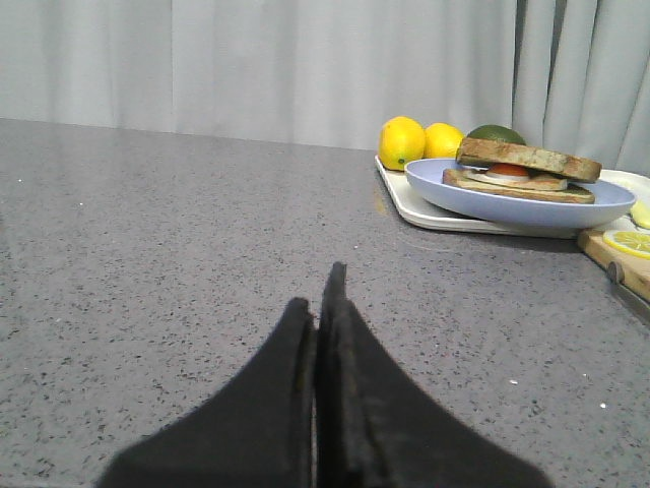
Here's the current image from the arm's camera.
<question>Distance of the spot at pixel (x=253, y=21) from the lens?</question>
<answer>around 71.5 centimeters</answer>
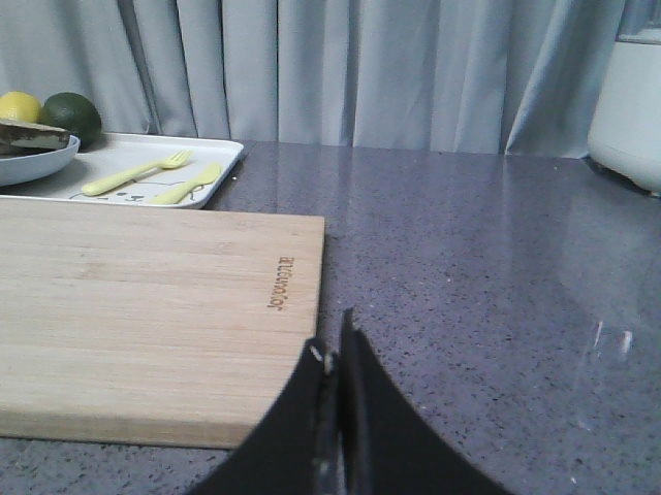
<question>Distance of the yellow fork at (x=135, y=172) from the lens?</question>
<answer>around 53.5 centimeters</answer>
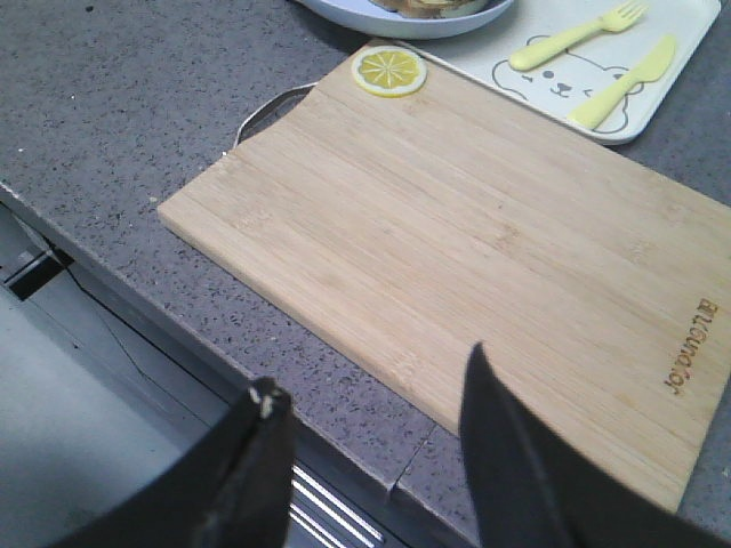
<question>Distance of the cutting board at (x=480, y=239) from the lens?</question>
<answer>around 35.5 centimeters</answer>
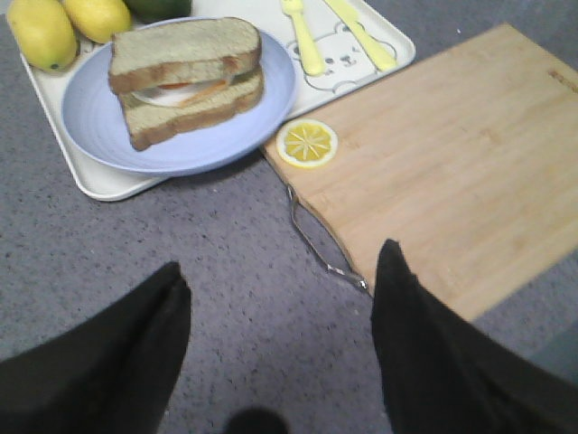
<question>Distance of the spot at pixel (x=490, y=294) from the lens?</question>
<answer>around 33.2 centimeters</answer>
